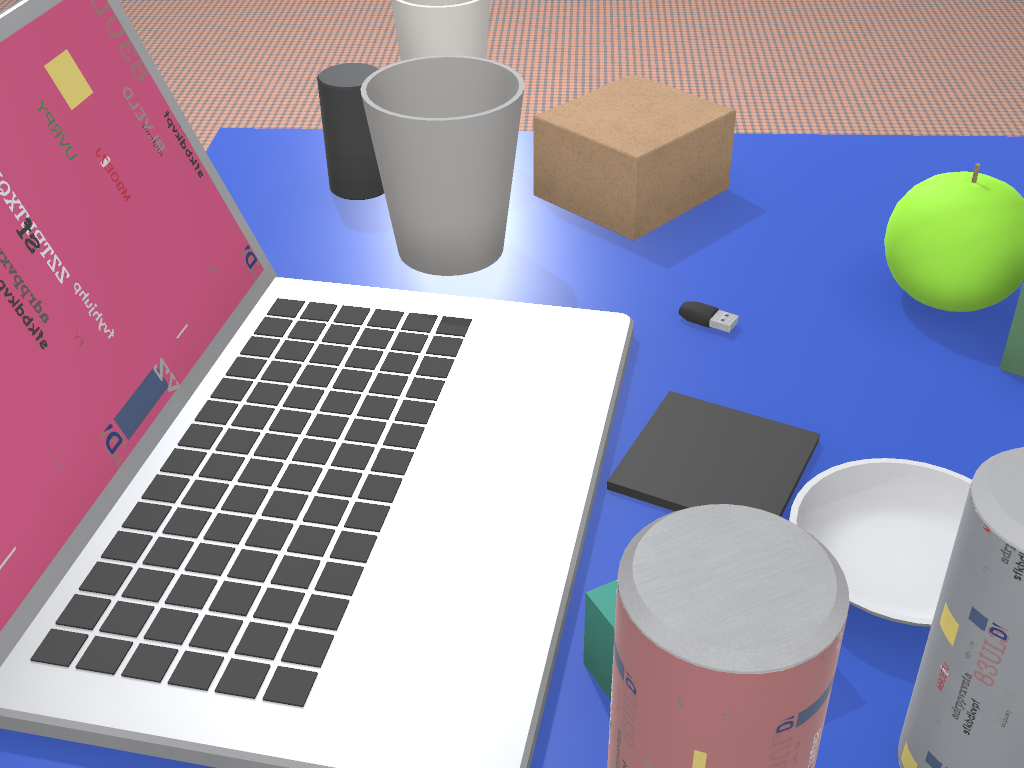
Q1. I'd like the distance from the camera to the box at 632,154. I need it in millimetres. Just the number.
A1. 714

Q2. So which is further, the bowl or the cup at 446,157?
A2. cup

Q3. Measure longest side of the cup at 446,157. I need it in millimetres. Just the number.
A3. 130

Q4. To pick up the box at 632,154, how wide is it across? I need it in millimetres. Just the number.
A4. 135

